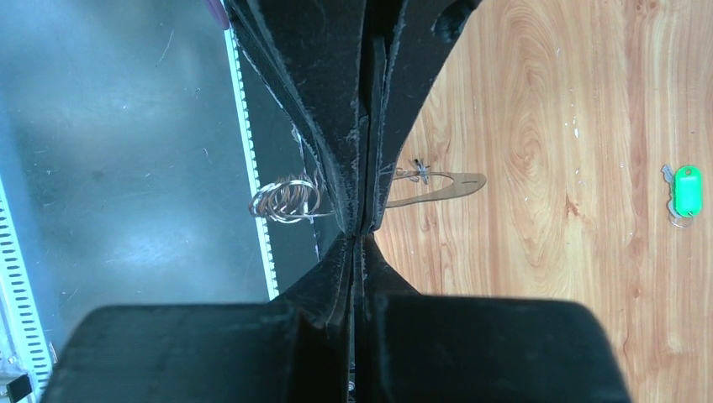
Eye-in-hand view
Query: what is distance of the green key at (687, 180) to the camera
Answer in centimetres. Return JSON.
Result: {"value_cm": 33.7}
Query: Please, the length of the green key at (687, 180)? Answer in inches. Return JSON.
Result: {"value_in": 1.9}
